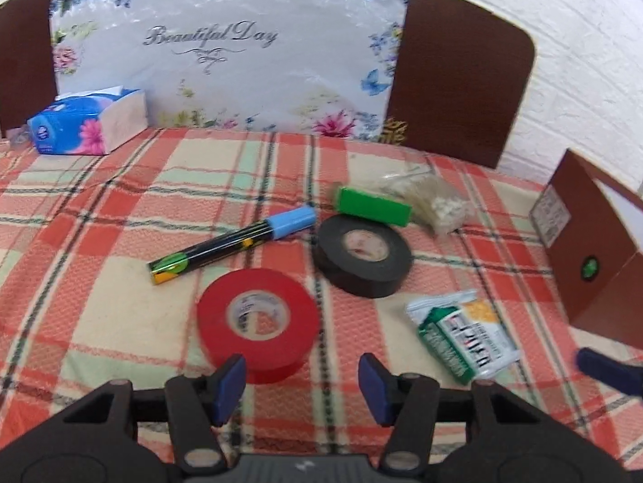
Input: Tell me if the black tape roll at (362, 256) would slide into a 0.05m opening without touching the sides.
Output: no
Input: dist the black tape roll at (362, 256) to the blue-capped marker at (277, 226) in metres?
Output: 0.069
